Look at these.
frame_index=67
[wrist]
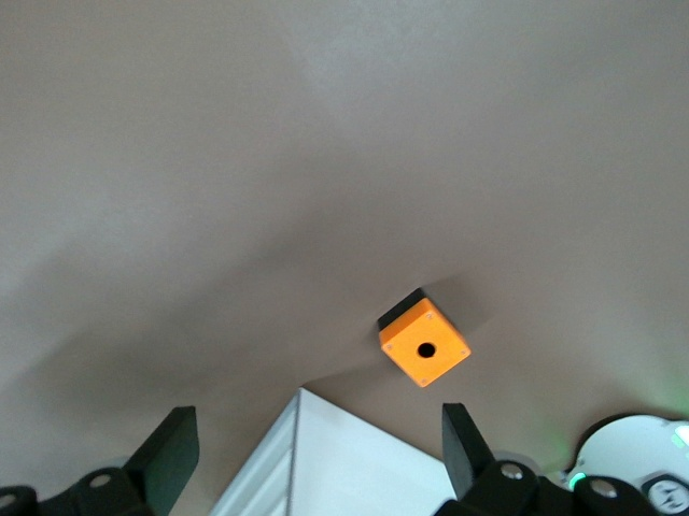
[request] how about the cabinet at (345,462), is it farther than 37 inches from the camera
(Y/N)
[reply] N
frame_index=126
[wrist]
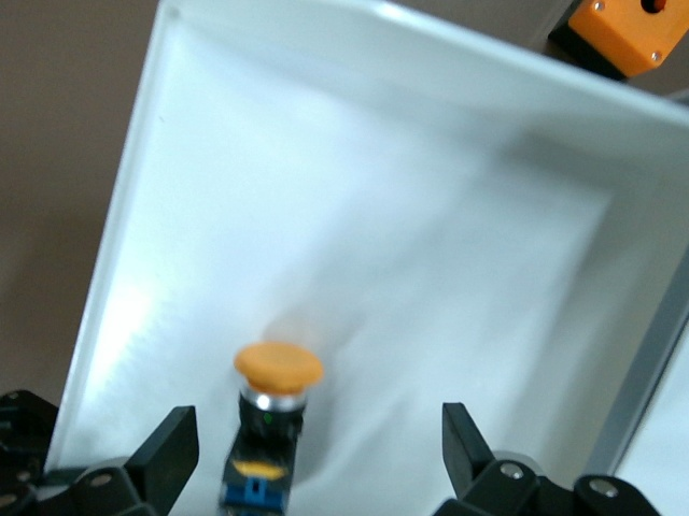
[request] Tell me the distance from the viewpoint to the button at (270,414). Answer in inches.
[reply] 9.3 inches
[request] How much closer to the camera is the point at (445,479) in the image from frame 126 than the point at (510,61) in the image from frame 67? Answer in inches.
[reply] 5.4 inches
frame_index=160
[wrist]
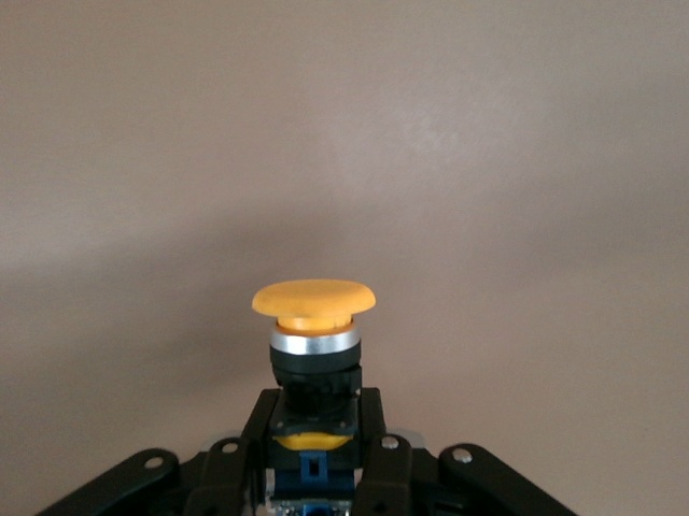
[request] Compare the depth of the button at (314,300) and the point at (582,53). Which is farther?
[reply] The point at (582,53)
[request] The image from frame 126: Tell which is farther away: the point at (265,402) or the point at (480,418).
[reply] The point at (480,418)
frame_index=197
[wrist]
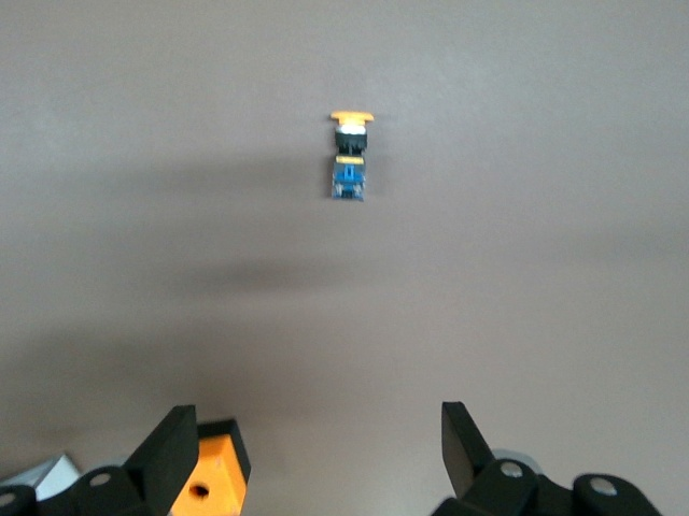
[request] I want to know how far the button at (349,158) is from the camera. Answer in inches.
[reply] 14.5 inches
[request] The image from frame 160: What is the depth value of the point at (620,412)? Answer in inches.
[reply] 14.7 inches
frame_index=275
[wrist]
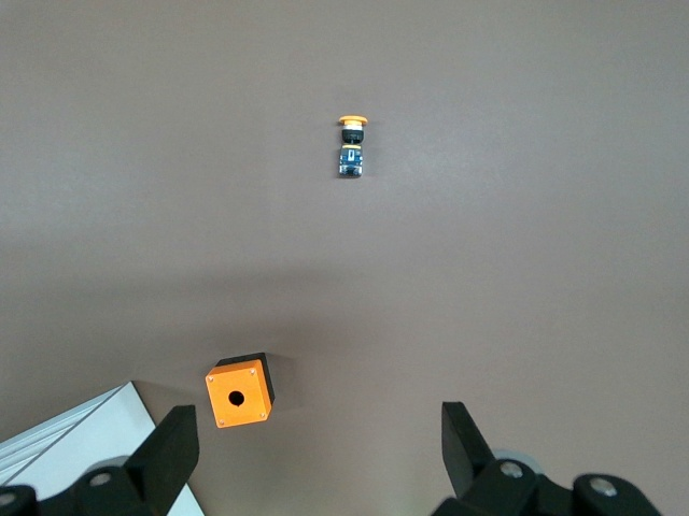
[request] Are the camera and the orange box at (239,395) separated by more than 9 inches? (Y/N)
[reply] Y
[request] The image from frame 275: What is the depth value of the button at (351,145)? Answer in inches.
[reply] 21.6 inches
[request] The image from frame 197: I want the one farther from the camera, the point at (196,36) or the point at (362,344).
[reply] The point at (362,344)
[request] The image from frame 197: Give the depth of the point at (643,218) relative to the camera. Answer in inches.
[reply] 16.6 inches
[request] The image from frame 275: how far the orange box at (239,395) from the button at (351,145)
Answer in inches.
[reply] 14.7 inches
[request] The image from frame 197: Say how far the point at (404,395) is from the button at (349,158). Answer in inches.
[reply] 10.8 inches
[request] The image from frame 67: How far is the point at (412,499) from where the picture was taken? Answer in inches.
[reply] 19.5 inches
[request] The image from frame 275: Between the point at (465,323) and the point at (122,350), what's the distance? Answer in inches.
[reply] 20.2 inches
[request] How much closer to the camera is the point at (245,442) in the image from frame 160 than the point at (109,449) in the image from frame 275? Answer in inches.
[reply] 15.8 inches
